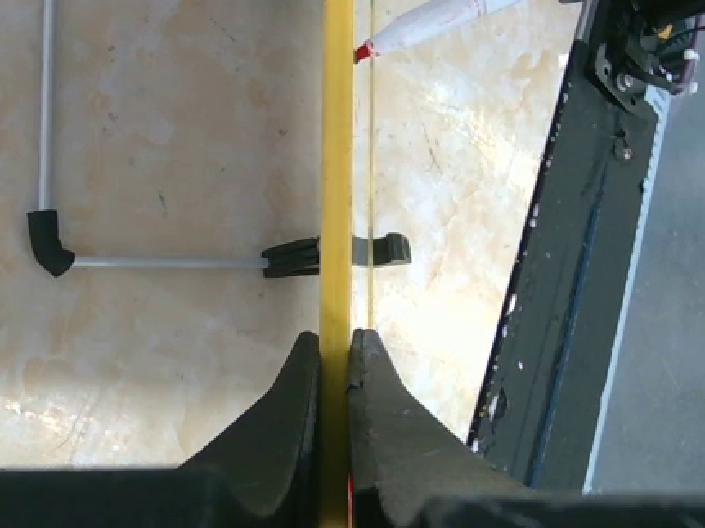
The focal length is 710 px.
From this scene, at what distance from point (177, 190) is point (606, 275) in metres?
0.341

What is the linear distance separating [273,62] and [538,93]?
21.7 cm

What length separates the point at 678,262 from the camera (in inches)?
23.42

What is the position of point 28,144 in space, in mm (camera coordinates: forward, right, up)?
(265, -123, 46)

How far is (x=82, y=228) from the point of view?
0.912 ft

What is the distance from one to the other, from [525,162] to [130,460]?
1.022 ft

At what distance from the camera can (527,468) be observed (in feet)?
1.495

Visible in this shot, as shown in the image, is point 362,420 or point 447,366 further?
point 447,366

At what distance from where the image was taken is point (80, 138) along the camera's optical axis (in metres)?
0.278

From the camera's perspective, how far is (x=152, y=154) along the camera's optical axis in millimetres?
299

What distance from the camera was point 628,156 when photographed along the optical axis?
0.546 meters

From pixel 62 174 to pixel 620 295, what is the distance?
0.412m

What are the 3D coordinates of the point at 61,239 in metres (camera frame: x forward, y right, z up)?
(0.272, -0.113, 0.010)

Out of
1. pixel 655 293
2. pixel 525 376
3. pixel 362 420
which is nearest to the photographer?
pixel 362 420

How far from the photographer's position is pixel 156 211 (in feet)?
0.979

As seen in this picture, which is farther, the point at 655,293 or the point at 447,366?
the point at 655,293

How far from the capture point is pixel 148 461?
292 mm

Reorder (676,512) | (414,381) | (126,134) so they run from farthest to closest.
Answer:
1. (414,381)
2. (126,134)
3. (676,512)

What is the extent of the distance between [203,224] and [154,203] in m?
0.025

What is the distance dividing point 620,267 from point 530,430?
0.156m

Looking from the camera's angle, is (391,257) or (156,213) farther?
(391,257)

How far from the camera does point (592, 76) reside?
516 millimetres

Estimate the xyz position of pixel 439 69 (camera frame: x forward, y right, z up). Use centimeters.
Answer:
(41.7, 5.1, 11.5)
